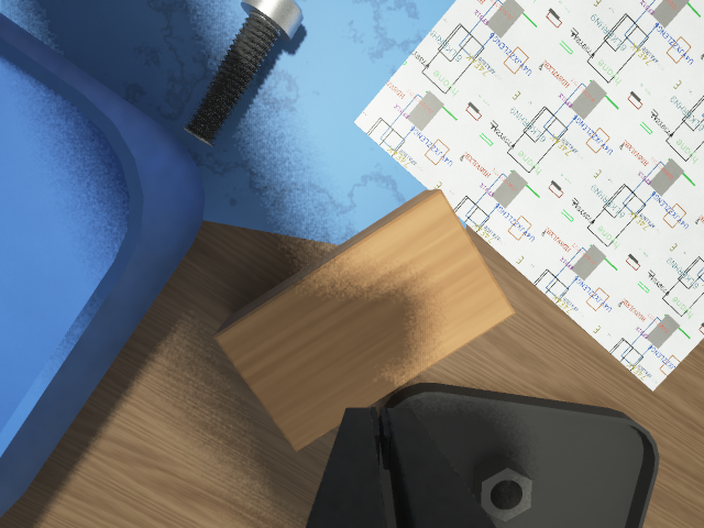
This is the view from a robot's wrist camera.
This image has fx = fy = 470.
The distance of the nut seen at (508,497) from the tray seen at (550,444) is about 0.04 metres.
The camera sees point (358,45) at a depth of 0.22 metres.
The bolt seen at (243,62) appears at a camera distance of 0.20 metres.
